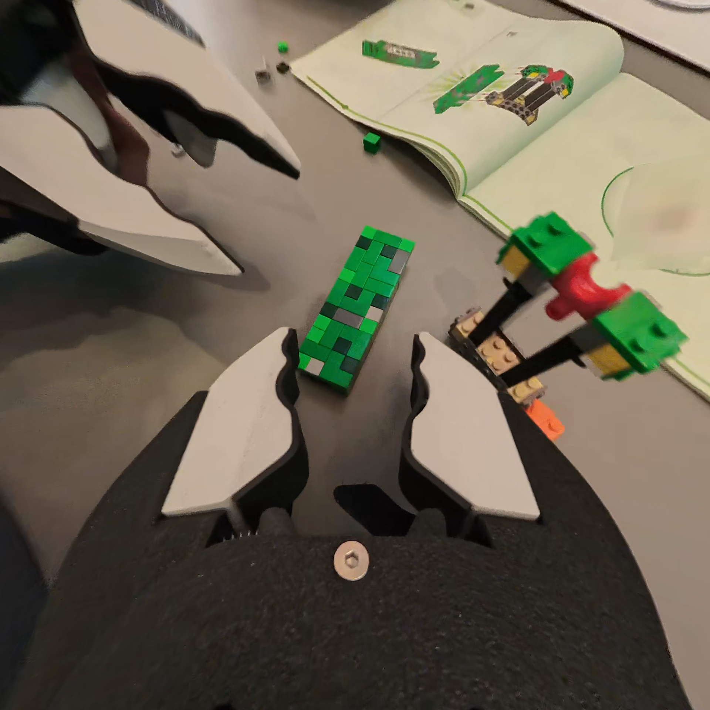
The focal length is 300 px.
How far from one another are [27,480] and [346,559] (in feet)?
0.678

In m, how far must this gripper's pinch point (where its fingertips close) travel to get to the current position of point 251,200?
0.141

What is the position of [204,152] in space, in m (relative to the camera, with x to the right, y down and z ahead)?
(-0.081, -0.109, 0.160)

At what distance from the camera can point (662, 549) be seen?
0.139m

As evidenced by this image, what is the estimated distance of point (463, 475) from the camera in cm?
6.7

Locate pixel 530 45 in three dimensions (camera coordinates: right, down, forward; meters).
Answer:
(0.131, -0.232, 0.223)

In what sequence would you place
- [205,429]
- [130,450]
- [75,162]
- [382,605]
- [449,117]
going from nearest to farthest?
1. [382,605]
2. [205,429]
3. [75,162]
4. [130,450]
5. [449,117]

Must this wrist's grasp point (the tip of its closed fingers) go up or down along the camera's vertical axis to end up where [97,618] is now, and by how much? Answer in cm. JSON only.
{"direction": "down", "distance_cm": 5.0}

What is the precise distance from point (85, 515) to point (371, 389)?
16.1 cm

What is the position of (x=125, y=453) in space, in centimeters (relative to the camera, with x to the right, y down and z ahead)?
(-12.5, 5.3, 16.2)

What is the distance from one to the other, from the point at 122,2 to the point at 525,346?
0.232 metres

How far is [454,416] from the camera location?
0.083 m

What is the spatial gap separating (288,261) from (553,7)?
32.7 centimetres

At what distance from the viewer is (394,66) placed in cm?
24.3

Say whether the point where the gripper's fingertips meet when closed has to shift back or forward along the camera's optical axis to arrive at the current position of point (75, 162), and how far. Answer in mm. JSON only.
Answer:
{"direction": "back", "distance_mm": 37}

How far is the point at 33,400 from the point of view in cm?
17.2

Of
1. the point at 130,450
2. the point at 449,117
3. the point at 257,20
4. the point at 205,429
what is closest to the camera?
the point at 205,429

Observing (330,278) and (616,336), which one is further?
(330,278)

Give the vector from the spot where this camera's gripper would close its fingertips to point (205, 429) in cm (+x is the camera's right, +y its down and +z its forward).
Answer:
(-3.9, 2.9, -6.6)

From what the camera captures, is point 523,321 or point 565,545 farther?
point 523,321

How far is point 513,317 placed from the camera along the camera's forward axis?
119mm

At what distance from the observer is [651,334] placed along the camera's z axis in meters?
0.081

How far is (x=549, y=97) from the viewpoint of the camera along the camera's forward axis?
0.203m

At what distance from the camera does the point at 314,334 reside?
160mm

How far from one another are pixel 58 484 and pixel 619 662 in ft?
0.748

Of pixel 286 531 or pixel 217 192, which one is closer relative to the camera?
pixel 286 531

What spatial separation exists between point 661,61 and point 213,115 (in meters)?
0.341
